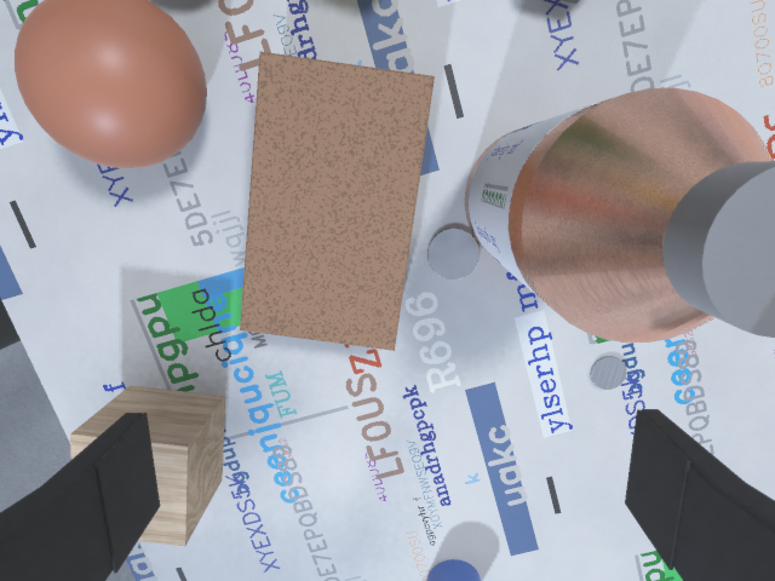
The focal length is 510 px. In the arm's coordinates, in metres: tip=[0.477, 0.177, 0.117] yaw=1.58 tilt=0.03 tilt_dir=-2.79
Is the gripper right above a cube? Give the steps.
Cube: at (176, 453)
Where the gripper would land: (393, 319)
Error right in the image ≈ -0.095 m
Error up in the image ≈ -0.057 m
Image right, in the arm's axes = (cos(yaw), sin(yaw)) = (cos(1.58), sin(1.58)) = (-0.009, 1.000)
Image up, in the arm's axes = (-sin(yaw), cos(yaw)) = (-1.000, -0.009)
Move = error right × image right + error up × image up = -0.095 × (-0.009, 1.000) + (-0.057) × (-1.000, -0.009) = (0.058, -0.094) m
Target = tip + move = (0.477, 0.177) + (0.058, -0.094) = (0.535, 0.083) m
Length of the move = √(0.058² + (-0.094)²) = 0.110 m
Lined up (within 0.02 m)? 0.110 ≥ 0.02, so no
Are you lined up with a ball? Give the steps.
Ball: at (110, 80)
Where the gripper would land: (393, 319)
Error right in the image ≈ -0.096 m
Error up in the image ≈ 0.093 m
Image right, in the arm's axes = (cos(yaw), sin(yaw)) = (cos(1.58), sin(1.58)) = (-0.009, 1.000)
Image up, in the arm's axes = (-sin(yaw), cos(yaw)) = (-1.000, -0.009)
Move = error right × image right + error up × image up = -0.096 × (-0.009, 1.000) + 0.093 × (-1.000, -0.009) = (-0.092, -0.097) m
Target = tip + move = (0.477, 0.177) + (-0.092, -0.097) = (0.385, 0.080) m
Length of the move = √((-0.092)² + (-0.097)²) = 0.134 m
Lined up (within 0.02 m)? 0.134 ≥ 0.02, so no
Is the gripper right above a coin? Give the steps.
Coin: at (453, 253)
Where the gripper would land: (393, 319)
Error right in the image ≈ 0.029 m
Error up in the image ≈ 0.023 m
Image right, in the arm's axes = (cos(yaw), sin(yaw)) = (cos(1.58), sin(1.58)) = (-0.009, 1.000)
Image up, in the arm's axes = (-sin(yaw), cos(yaw)) = (-1.000, -0.009)
Move = error right × image right + error up × image up = 0.029 × (-0.009, 1.000) + 0.023 × (-1.000, -0.009) = (-0.023, 0.029) m
Target = tip + move = (0.477, 0.177) + (-0.023, 0.029) = (0.454, 0.206) m
Length of the move = √((-0.023)² + 0.029²) = 0.037 m
Lined up (within 0.02 m)? 0.037 ≥ 0.02, so no
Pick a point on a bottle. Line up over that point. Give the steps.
Bottle: at (623, 217)
Where the gripper would land: (393, 319)
Error right in the image ≈ 0.049 m
Error up in the image ≈ 0.053 m
Image right, in the arm's axes = (cos(yaw), sin(yaw)) = (cos(1.58), sin(1.58)) = (-0.009, 1.000)
Image up, in the arm's axes = (-sin(yaw), cos(yaw)) = (-1.000, -0.009)
Move = error right × image right + error up × image up = 0.049 × (-0.009, 1.000) + 0.053 × (-1.000, -0.009) = (-0.053, 0.049) m
Target = tip + move = (0.477, 0.177) + (-0.053, 0.049) = (0.424, 0.226) m
Length of the move = √((-0.053)² + 0.049²) = 0.072 m
Lined up before moving (within 0.02 m)? 0.072 ≥ 0.02, so no
